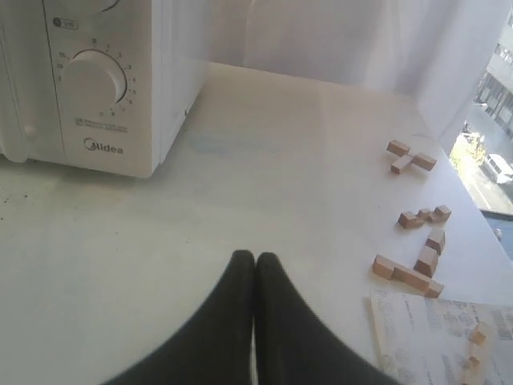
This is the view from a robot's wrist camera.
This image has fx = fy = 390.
Quick check: fingertips to the printed sheet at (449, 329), along the approach axis, how far? I need it in cm. Return JSON.
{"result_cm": 13.6}
How far sideways must you move the gripper to be aligned with the printed sheet? I need it in cm. Return JSON. Positive means right.
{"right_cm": 14.7}
How far above or below the gripper's pointing line is the printed sheet in the wrist camera image? I need it in cm. Return JSON. Count up as positive.
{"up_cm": -14.0}
